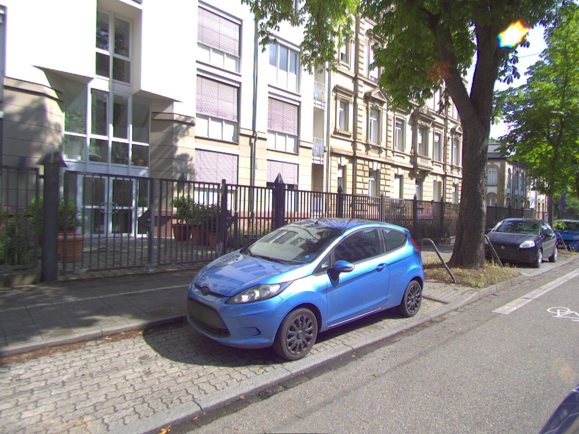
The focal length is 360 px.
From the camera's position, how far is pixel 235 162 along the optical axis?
1612 cm

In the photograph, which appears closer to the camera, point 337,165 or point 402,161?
point 337,165

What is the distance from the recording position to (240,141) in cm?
1621

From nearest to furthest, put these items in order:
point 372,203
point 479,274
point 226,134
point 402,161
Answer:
point 479,274, point 372,203, point 226,134, point 402,161

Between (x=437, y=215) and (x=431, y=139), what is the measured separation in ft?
44.2

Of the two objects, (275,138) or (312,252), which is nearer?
(312,252)

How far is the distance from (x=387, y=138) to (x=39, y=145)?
63.6 ft

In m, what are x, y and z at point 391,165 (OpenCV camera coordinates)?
(7.01, -3.42, 24.41)

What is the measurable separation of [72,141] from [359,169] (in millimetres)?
14932

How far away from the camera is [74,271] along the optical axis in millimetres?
6835

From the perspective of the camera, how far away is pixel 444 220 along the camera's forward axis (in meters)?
17.2

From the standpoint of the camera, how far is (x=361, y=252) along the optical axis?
5.32 m

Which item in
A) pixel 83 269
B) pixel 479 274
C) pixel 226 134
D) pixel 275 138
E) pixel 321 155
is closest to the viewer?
pixel 83 269

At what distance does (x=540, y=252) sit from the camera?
423 inches

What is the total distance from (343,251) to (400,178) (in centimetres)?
2090

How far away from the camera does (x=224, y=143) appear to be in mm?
15634

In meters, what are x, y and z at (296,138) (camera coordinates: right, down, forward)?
(0.37, -3.96, 18.74)

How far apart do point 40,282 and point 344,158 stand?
1715cm

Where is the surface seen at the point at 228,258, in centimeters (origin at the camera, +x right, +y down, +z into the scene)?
(-80, 52, 473)

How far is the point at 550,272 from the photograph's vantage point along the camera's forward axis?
10.0 m

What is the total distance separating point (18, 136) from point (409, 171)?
2285cm

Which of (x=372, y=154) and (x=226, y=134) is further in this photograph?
(x=372, y=154)

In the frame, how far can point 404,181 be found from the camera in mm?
25789
